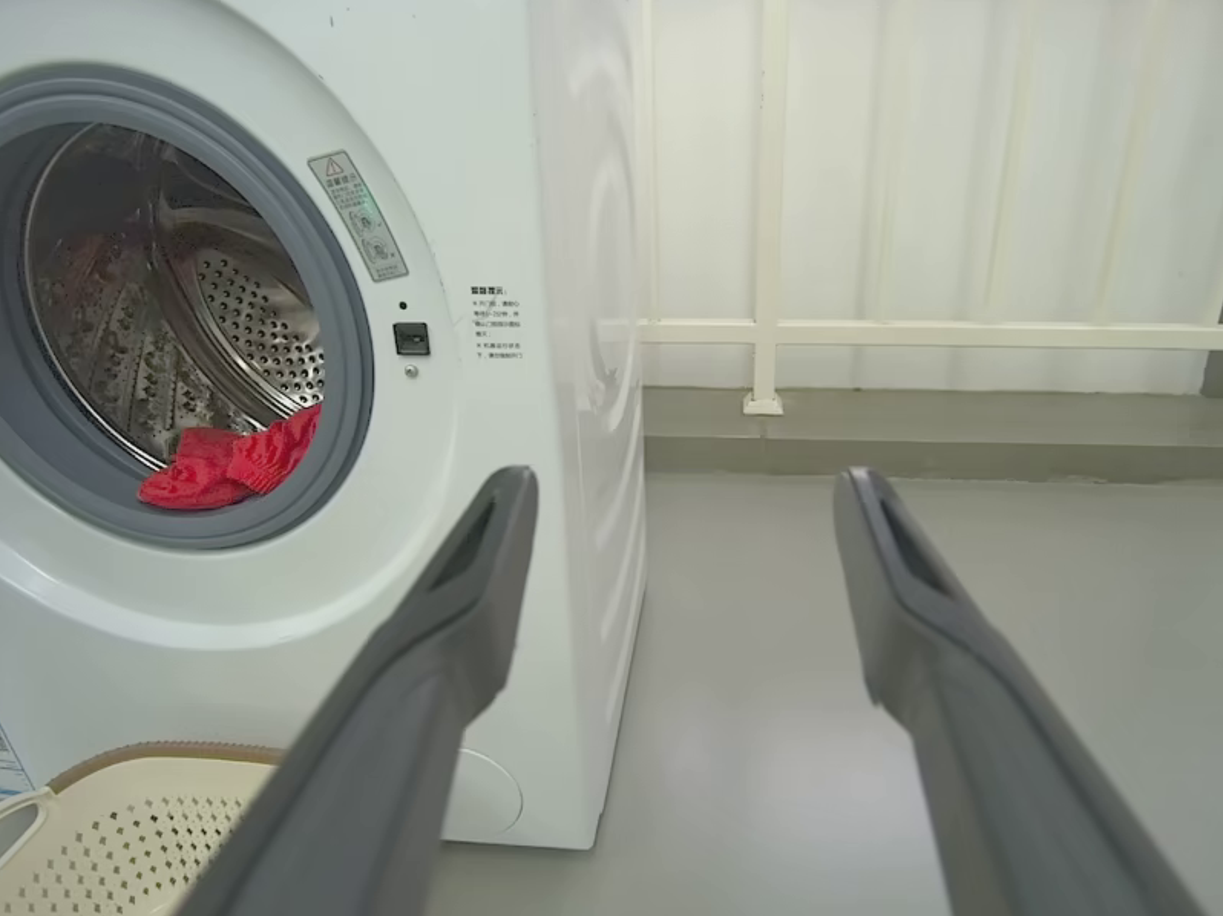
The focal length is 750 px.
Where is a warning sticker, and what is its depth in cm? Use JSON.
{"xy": [331, 166], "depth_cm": 45.1}
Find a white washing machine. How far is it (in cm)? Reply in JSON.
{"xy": [154, 89], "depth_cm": 44.6}
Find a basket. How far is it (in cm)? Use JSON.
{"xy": [141, 809], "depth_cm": 57.3}
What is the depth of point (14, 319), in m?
0.564
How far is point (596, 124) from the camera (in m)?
0.573
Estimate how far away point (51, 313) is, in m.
0.607
